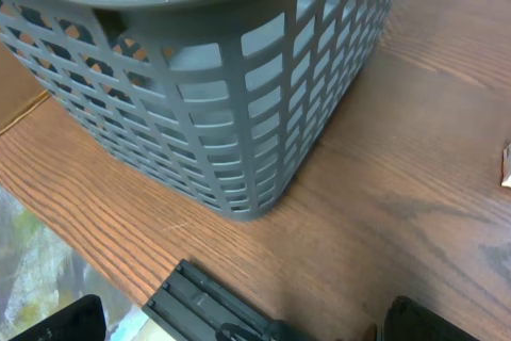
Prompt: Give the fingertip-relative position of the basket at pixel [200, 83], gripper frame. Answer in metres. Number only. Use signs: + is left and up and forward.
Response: (0.020, 0.045, 0.107)

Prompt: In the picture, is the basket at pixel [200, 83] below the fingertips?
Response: no

